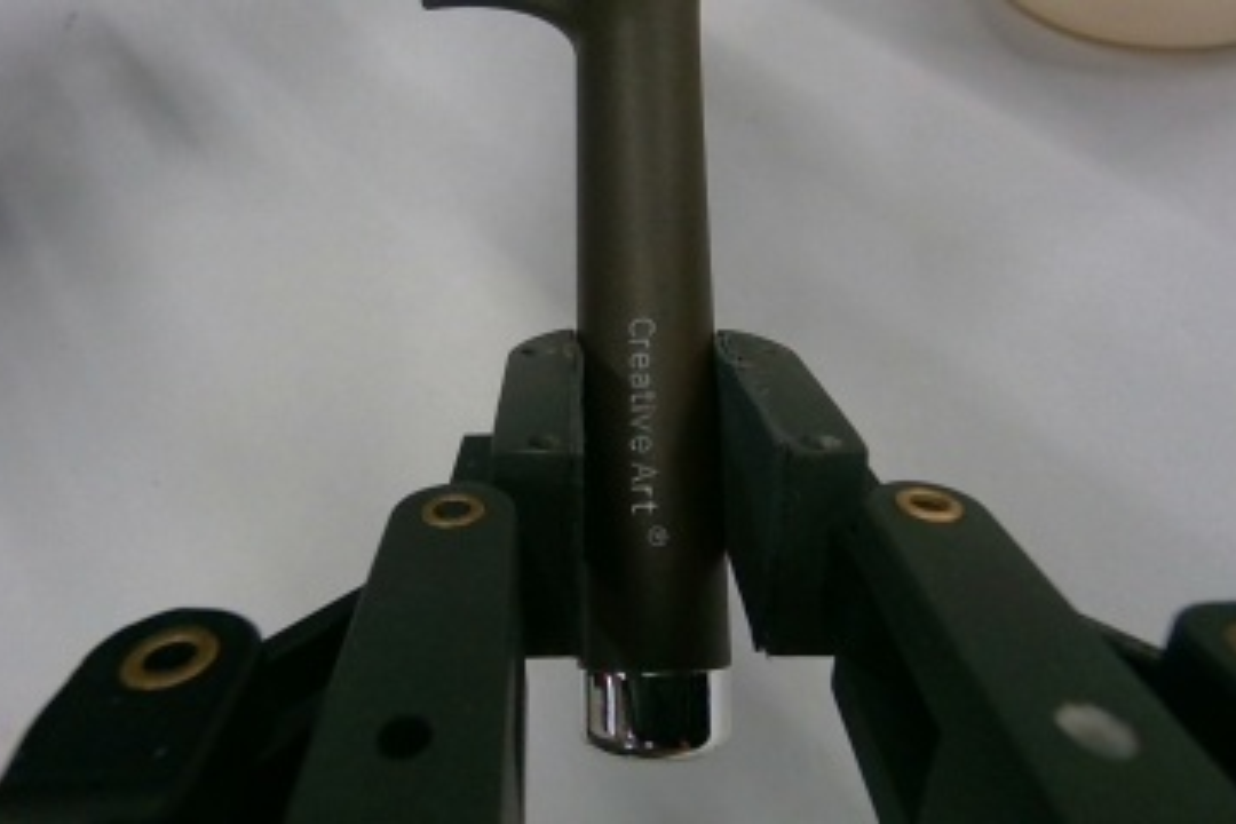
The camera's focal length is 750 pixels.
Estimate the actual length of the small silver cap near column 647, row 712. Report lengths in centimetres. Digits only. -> 1.4
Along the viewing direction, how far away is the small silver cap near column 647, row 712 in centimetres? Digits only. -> 7.9
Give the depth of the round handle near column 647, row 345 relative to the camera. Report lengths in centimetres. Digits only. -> 8.3
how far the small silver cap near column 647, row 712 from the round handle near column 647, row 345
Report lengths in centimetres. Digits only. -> 4.0
